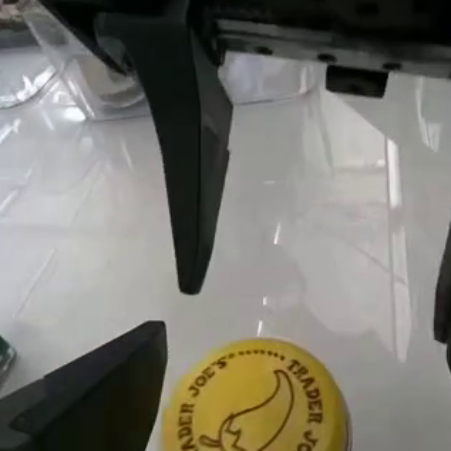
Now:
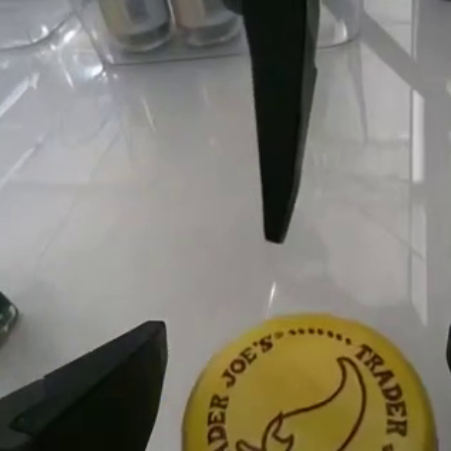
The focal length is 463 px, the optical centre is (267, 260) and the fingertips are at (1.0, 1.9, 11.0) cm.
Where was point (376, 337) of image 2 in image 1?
[304, 354]
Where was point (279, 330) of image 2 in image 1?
[231, 352]
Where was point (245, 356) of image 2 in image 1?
[206, 373]
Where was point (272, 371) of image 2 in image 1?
[226, 383]
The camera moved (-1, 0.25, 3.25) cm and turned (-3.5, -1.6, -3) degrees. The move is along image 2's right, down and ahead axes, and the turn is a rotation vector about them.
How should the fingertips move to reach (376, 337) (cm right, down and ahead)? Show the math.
In image 1: (304, 354)
Lens distortion: small
Without the rotation = (304, 354) rotated by (3.5, 1.6, 3) degrees = (312, 327)
Parallax in x = 312 - 376 = -64 px
Pixels from centre = 312 - 267 = 45 px
Depth = (focal length * move right - pixels from centre * move ahead) / parallax = (463 * (-1) - 45 * 3.25) / (-64) = (-463 - 146.25) / (-64) = -609.25 / (-64) = 9.5 cm
Right of the camera = (x - centre x) * depth / focal length = (376 - 267) * 9.5 / 463 = 2.2 cm
Down from the camera = (y - centre y) * depth / focal length = (337 - 260) * 9.5 / 463 = 1.6 cm
Offset = (right, down, depth) - fingertips = (2.2, 1.6, 9.5) - (1.0, 1.9, 11.0) = (1.2, -0.3, -1.5) cm
Between the fingers? yes
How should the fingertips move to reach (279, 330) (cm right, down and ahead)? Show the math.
In image 1: (231, 352)
Lens distortion: small
Without the rotation = (231, 352) rotated by (3.5, 1.6, 3) degrees = (240, 321)
Parallax in x = 240 - 279 = -39 px
Pixels from centre = 240 - 267 = -27 px
Depth = (focal length * move right - pixels from centre * move ahead) / parallax = (463 * (-1) - (-27) * 3.25) / (-39) = (-463 - (-87.75)) / (-39) = -375.25 / (-39) = 9.6 cm
Right of the camera = (x - centre x) * depth / focal length = (279 - 267) * 9.6 / 463 = 0.2 cm
Down from the camera = (y - centre y) * depth / focal length = (330 - 260) * 9.6 / 463 = 1.5 cm
Offset = (right, down, depth) - fingertips = (0.2, 1.5, 9.6) - (1.0, 1.9, 11.0) = (-0.8, -0.4, -1.4) cm
Between the fingers? yes
